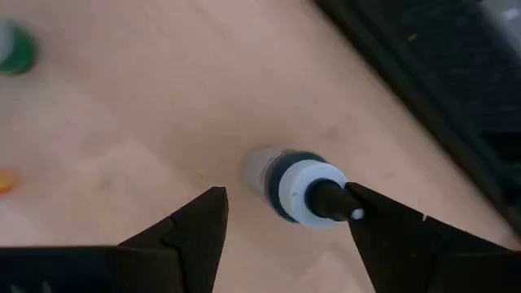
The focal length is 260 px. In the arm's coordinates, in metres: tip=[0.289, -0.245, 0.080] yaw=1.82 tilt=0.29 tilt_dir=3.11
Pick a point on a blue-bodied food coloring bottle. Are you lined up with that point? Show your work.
Blue-bodied food coloring bottle: at (298, 185)
Going straight down, the gripper lands at: (287, 192)
Gap right in the picture ≈ 0.002 m
Gap up in the picture ≈ 0.005 m
Picture right, in the arm's axes = (cos(yaw), sin(yaw)) = (cos(1.82), sin(1.82)) = (-0.247, 0.969)
Picture up, in the arm's axes = (-sin(yaw), cos(yaw)) = (-0.969, -0.247)
Move = gap right × picture right + gap up × picture up = 0.002 × (-0.247, 0.969) + 0.005 × (-0.969, -0.247) = (-0.005, 0.001) m
Target = tip + move = (0.289, -0.245) + (-0.005, 0.001) = (0.284, -0.244) m
Distance to move = √((-0.005)² + 0.001²) = 0.005 m
Lined up (within 0.02 m)? 0.005 < 0.02, so yes
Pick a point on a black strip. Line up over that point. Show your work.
Black strip: at (432, 81)
Going straight down, the gripper lands at: (287, 192)
Gap right in the picture ≈ 0.113 m
Gap up in the picture ≈ 0.058 m
Picture right, in the arm's axes = (cos(yaw), sin(yaw)) = (cos(1.82), sin(1.82)) = (-0.247, 0.969)
Picture up, in the arm's axes = (-sin(yaw), cos(yaw)) = (-0.969, -0.247)
Move = gap right × picture right + gap up × picture up = 0.113 × (-0.247, 0.969) + 0.058 × (-0.969, -0.247) = (-0.084, 0.095) m
Target = tip + move = (0.289, -0.245) + (-0.084, 0.095) = (0.205, -0.150) m
Distance to move = √((-0.084)² + 0.095²) = 0.127 m
Lined up before the move (within 0.02 m)? 0.127 ≥ 0.02, so no
